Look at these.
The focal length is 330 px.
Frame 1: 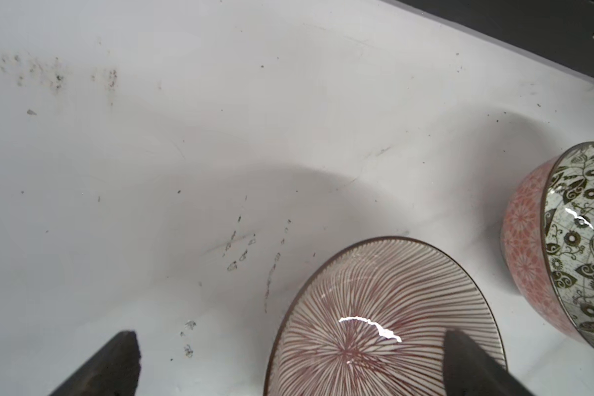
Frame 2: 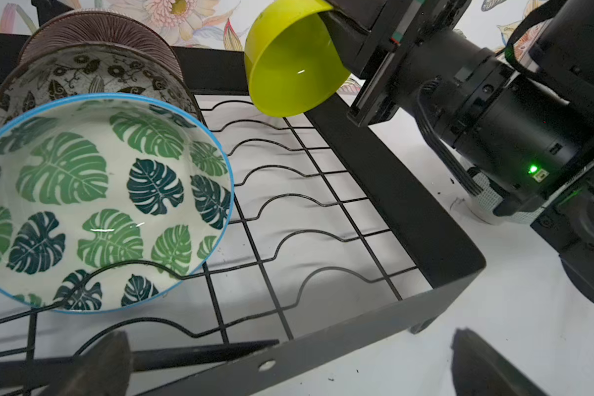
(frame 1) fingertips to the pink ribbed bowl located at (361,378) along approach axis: 5.3 cm.
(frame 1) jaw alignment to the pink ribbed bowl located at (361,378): Right: 4.0 cm, then down: 9.4 cm.
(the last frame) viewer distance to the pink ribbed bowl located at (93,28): 21.9 cm.
